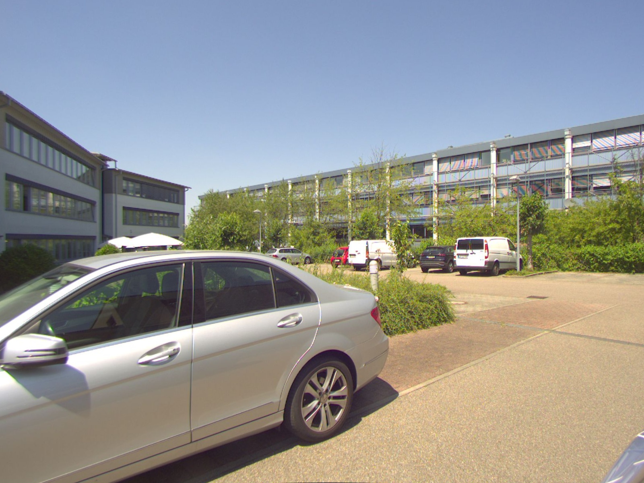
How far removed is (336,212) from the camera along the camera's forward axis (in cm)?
4520

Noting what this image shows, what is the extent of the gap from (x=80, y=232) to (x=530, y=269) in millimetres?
34451

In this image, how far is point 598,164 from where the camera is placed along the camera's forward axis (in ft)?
97.2

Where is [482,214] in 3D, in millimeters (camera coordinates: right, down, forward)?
(10517, -1693, 25861)

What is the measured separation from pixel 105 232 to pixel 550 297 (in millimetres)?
43427

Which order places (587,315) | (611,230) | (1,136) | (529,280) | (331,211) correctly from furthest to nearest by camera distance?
1. (331,211)
2. (1,136)
3. (611,230)
4. (529,280)
5. (587,315)

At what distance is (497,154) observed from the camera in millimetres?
34990

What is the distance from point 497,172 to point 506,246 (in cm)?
1716

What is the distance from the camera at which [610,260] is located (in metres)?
19.4

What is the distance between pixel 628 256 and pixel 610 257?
76cm

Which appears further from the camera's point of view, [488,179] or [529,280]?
[488,179]

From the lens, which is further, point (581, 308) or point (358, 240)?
point (358, 240)

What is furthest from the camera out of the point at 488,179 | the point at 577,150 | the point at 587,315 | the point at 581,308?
the point at 488,179

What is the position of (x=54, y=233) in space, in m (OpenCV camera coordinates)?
(-19.13, -0.54, 29.03)

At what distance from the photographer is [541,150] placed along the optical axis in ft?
107

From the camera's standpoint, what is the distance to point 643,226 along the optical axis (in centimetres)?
1926

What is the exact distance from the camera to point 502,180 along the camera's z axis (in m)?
35.0

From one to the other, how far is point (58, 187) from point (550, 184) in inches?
1500

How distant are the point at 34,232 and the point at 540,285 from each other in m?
28.6

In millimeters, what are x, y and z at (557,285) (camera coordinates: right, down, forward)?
(8526, 1529, 14278)

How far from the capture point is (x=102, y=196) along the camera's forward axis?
141 ft

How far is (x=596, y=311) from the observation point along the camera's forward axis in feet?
29.1

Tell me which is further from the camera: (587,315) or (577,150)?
(577,150)
